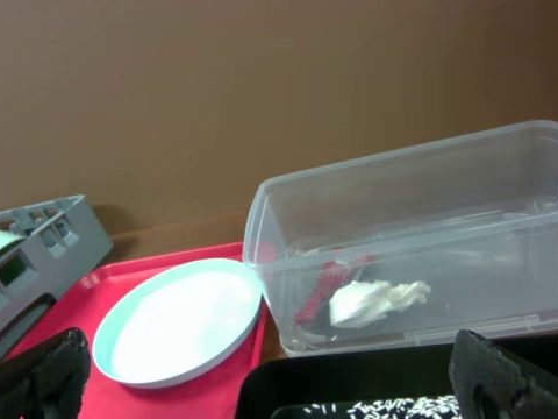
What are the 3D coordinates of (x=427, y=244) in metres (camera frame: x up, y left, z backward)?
(-0.025, -0.103, -0.265)

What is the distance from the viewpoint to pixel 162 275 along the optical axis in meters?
0.471

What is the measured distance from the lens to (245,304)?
39.8cm

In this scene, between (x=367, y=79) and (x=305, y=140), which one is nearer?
(x=367, y=79)

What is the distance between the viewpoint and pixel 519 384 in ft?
0.233

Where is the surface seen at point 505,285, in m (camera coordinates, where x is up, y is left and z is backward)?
(-0.057, -0.171, -0.287)

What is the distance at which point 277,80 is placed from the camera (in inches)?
21.64

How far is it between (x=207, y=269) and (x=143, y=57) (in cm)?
32.9

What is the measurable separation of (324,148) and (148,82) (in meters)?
0.288

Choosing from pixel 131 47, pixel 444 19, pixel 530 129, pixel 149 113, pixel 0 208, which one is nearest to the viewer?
pixel 530 129

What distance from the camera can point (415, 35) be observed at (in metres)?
0.511

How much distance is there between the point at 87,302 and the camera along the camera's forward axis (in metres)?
0.496

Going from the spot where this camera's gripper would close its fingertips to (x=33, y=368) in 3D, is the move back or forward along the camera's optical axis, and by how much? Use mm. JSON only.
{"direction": "back", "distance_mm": 23}

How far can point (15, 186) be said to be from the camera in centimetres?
66.6

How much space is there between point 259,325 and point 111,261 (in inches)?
13.57

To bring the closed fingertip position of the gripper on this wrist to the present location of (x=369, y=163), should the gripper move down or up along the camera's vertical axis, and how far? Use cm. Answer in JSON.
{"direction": "up", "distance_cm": 8.6}

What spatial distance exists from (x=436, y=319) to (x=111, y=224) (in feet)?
1.901

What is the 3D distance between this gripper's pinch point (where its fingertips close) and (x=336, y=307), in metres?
0.231

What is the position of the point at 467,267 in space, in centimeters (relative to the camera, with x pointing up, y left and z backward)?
(-4.2, -13.9, -28.0)

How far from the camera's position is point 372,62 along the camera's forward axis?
52.9 centimetres

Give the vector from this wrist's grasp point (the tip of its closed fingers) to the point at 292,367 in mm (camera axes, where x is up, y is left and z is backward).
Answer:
(-81, -12, -181)

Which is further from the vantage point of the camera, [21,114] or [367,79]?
[21,114]

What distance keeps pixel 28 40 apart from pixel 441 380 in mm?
681

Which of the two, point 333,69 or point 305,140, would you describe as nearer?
point 333,69

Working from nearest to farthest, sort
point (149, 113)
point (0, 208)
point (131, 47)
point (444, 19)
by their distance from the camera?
point (444, 19), point (131, 47), point (149, 113), point (0, 208)

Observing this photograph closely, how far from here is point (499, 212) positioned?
1.439 feet

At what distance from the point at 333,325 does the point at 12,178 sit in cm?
64.3
